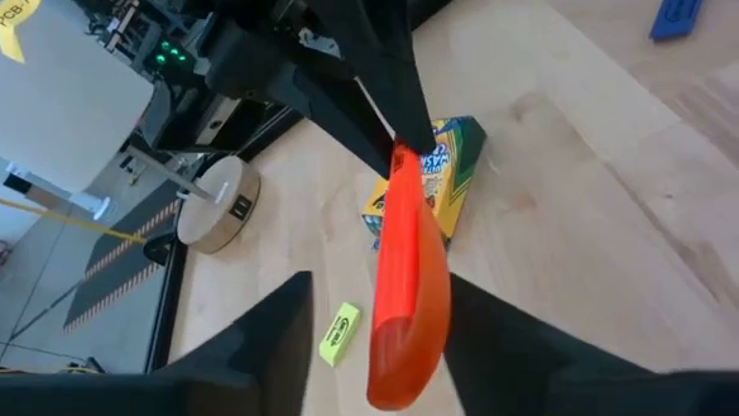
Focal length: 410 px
Which way along the left-right axis of the frame is the green-yellow crayon box at column 449, row 165 from the hand? right
Considering only straight-line distance, is the yellow eraser at column 341, row 330 more than 10 cm from the gripper's fingertips? yes
Which way does the yellow eraser at column 341, row 330 have to go in the picture to reach the green-yellow crayon box at column 449, row 165? Up or down? up
